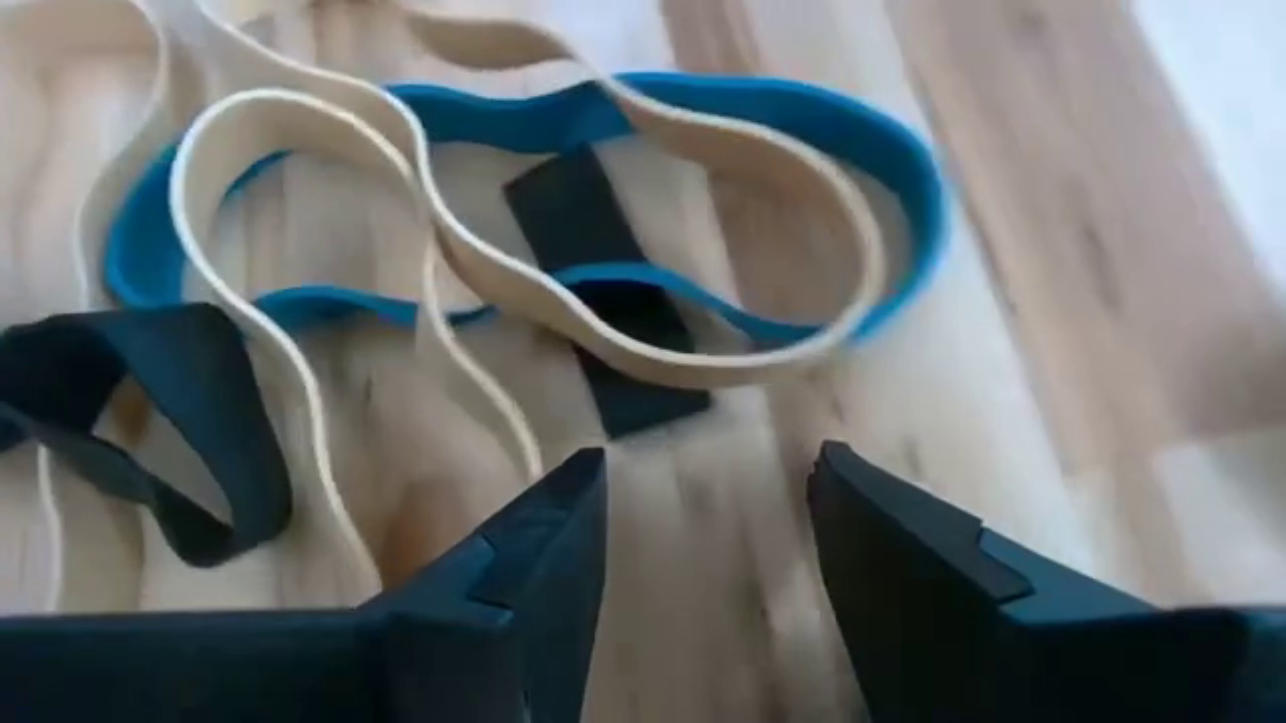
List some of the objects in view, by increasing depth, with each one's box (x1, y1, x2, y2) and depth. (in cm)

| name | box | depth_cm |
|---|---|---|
| black rubber band | [0, 303, 291, 566] | 11.1 |
| beige rubber band | [199, 0, 886, 388] | 11.2 |
| beige rubber band | [0, 0, 187, 613] | 12.2 |
| blue rubber band | [104, 72, 944, 345] | 12.4 |
| black rubber band | [504, 147, 711, 440] | 12.6 |

